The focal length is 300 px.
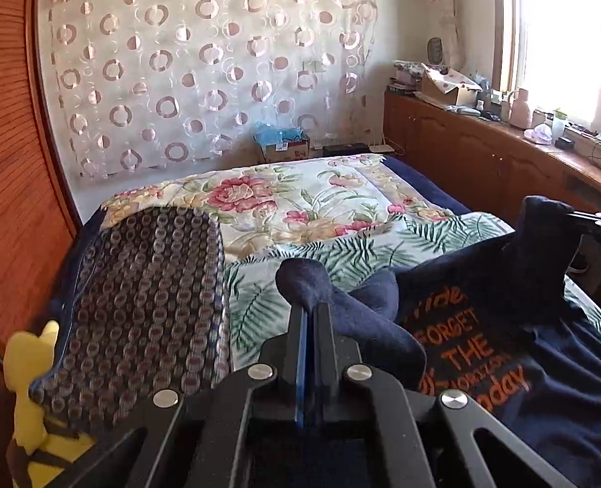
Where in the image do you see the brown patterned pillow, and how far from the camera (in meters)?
[145, 292], 0.275 meters

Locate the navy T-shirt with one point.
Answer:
(515, 351)

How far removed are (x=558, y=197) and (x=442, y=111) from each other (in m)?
0.853

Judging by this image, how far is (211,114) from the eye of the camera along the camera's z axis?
1.722 m

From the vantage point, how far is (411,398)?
69 millimetres

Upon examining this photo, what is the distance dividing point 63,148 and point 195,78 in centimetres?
98.8

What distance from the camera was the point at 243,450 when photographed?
0.051m

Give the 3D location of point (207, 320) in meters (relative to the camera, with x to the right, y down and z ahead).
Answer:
(-0.083, 0.068, 0.259)

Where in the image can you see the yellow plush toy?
(34, 372)

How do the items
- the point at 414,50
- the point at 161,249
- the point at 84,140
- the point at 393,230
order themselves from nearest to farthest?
the point at 161,249, the point at 393,230, the point at 84,140, the point at 414,50

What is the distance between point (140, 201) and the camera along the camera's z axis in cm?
109.9

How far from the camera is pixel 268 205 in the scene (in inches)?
41.96

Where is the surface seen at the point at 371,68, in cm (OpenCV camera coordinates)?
(48.0, -121.4, 182.4)

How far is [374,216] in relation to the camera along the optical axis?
992 mm

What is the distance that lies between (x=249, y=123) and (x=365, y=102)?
2.707ft

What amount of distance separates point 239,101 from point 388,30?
3.815 ft

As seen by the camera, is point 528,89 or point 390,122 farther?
point 390,122

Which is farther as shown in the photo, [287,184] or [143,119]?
[143,119]

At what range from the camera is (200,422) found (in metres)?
0.062

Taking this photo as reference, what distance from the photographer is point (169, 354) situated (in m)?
0.224

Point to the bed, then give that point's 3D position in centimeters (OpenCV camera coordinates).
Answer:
[318, 203], at (6.1, -14.3, 107.3)
